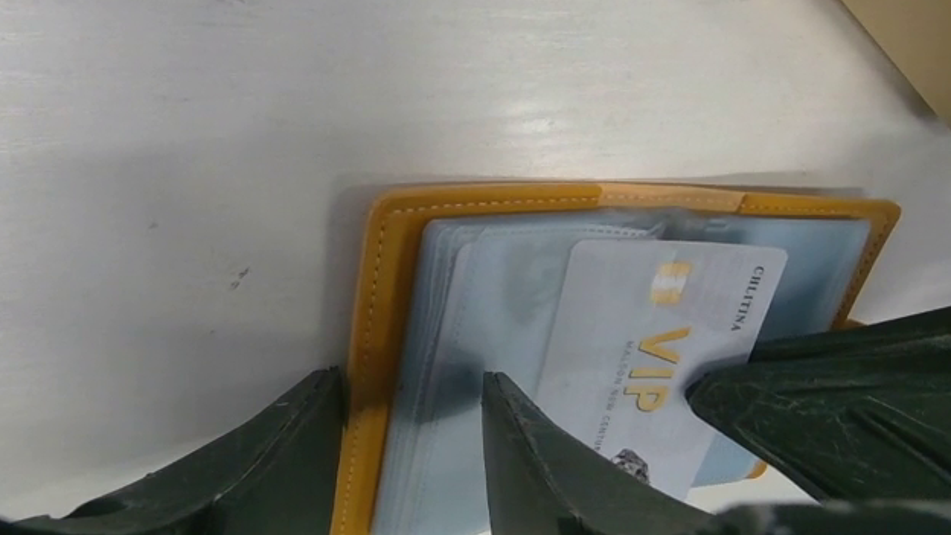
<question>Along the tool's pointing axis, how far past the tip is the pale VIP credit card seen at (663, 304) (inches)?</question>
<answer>0.8 inches</answer>
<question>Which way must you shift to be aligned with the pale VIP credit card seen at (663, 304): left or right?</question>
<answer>Right</answer>
